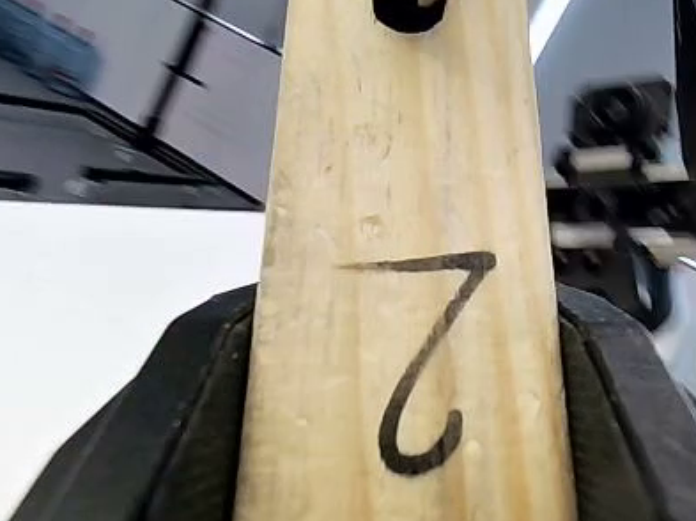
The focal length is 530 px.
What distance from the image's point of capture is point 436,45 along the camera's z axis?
8.2cm

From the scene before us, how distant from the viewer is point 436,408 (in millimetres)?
67

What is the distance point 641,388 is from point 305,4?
74 millimetres

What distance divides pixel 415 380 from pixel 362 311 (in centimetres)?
1.1

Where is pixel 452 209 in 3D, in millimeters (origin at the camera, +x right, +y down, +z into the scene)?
(15, -7, 75)

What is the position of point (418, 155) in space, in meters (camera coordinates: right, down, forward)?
(0.010, -0.016, 0.078)

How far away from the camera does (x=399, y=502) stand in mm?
64

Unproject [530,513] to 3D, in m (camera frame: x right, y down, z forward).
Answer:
(0.022, 0.030, 0.062)

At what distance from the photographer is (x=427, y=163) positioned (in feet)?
0.255

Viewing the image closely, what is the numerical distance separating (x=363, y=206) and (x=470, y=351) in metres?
0.025

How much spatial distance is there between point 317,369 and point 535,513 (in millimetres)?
32

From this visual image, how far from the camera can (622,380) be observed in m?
0.059

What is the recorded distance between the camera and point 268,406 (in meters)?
0.069

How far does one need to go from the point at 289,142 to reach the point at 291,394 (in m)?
0.036

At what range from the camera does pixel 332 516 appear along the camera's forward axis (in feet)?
0.212

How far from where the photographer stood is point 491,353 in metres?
0.068

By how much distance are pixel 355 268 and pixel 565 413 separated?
34 mm

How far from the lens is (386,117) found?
80 millimetres
